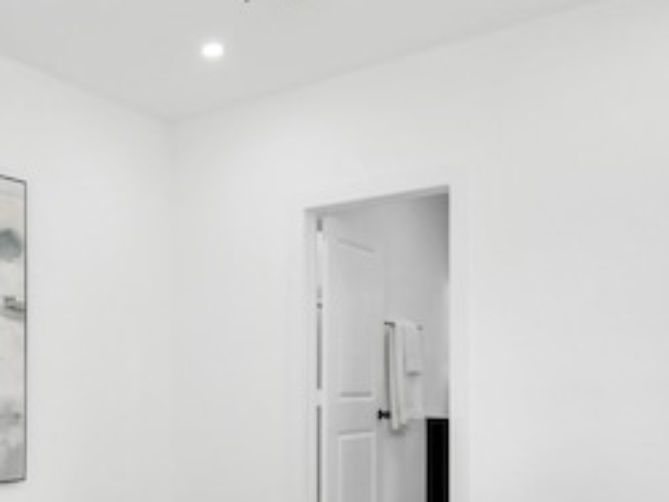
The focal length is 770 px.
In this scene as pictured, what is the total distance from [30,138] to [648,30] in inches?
109

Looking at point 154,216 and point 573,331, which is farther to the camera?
point 154,216

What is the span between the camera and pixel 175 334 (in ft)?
15.0

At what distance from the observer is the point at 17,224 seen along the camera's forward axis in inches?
142

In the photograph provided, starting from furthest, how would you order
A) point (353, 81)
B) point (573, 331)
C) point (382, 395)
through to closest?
1. point (382, 395)
2. point (353, 81)
3. point (573, 331)

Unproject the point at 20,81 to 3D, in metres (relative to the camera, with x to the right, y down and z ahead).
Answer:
(-1.59, -0.86, 3.80)

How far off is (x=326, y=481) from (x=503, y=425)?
3.43 feet

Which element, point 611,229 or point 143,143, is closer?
point 611,229

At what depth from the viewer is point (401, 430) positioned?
17.4 ft

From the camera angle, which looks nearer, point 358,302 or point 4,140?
point 4,140

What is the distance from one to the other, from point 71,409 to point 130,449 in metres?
0.51

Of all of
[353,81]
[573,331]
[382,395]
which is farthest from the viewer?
[382,395]

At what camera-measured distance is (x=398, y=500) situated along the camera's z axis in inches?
205

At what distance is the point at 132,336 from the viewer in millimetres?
4287

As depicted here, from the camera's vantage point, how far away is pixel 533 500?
11.7 ft

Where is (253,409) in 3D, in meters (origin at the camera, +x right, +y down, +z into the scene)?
(-0.45, 0.88, 4.22)

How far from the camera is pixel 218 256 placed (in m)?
4.50

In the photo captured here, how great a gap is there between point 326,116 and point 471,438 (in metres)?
1.81

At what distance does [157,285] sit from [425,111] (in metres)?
1.74

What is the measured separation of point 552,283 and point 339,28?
1.47 metres

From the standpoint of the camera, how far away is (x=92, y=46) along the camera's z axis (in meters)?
3.72

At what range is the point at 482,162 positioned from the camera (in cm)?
390

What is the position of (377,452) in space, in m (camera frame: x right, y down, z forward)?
(0.26, 1.28, 4.93)
